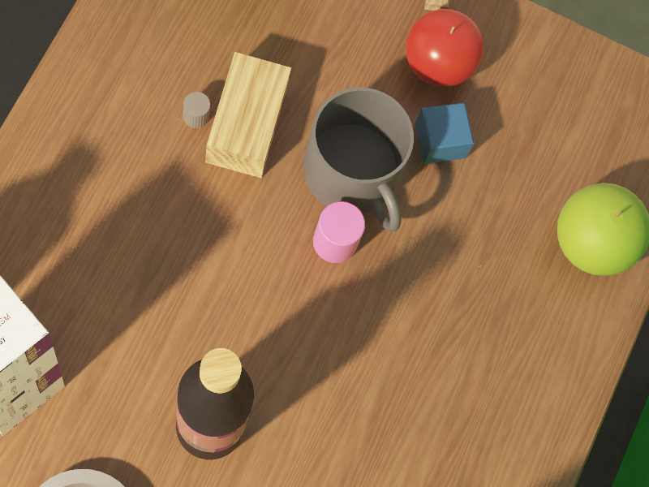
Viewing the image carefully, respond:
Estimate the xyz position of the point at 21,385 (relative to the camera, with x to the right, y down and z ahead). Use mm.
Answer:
(-241, 113, 1170)

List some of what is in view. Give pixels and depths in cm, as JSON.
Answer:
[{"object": "block", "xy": [247, 114], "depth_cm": 133.0}, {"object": "cap", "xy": [196, 109], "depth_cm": 134.5}]

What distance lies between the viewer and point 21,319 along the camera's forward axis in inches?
43.27

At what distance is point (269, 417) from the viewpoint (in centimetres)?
129.7

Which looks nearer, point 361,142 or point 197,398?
point 197,398

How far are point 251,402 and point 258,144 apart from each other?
0.889 ft

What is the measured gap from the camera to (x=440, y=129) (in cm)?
135.2

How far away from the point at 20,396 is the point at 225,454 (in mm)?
188

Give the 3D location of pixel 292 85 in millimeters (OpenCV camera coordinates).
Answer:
(-30, -149, 1394)

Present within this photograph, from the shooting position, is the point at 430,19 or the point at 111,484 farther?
the point at 430,19

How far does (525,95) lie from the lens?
141.8 cm

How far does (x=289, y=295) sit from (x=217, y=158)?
141 mm

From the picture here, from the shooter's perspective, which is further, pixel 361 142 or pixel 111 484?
pixel 361 142

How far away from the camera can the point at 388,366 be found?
132.3 cm

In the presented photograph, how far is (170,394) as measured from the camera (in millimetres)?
1294

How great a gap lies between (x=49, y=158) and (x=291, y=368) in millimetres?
294

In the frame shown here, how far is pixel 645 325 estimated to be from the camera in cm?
231.0

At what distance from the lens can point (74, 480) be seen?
4.066 ft
